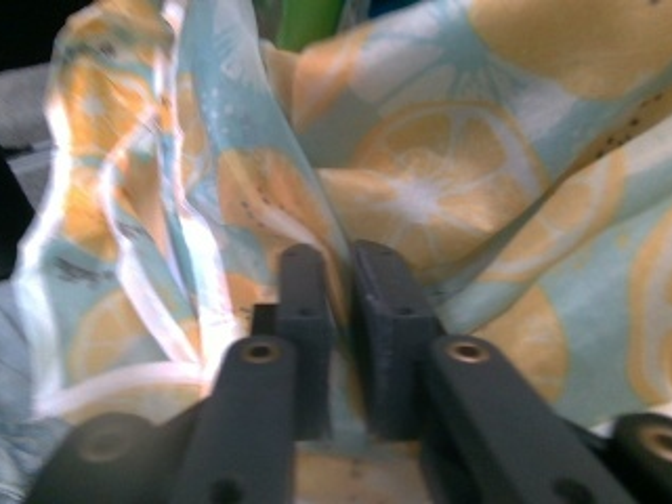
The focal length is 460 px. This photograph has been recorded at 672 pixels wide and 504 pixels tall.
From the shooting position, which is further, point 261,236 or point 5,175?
point 5,175

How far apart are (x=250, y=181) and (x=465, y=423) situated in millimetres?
72

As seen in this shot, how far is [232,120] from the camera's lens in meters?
0.109

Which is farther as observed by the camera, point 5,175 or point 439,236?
point 5,175

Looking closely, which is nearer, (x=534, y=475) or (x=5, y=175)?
(x=534, y=475)

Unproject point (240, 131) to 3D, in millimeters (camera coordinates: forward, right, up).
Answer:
(108, -23, 29)

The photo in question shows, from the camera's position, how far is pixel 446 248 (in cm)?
12.7

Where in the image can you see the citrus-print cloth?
(502,179)

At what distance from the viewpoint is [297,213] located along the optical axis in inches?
4.22

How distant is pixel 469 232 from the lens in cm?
12.7

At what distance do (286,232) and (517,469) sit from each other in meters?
0.069

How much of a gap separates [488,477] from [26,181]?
1.408 m

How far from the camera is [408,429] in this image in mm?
77

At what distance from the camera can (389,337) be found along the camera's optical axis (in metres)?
0.076

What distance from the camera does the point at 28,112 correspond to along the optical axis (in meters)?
1.336

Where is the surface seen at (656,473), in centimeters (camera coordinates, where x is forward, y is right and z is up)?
(5.5, 3.6, -2.5)

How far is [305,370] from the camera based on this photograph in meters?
0.075

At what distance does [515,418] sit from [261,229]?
67 mm
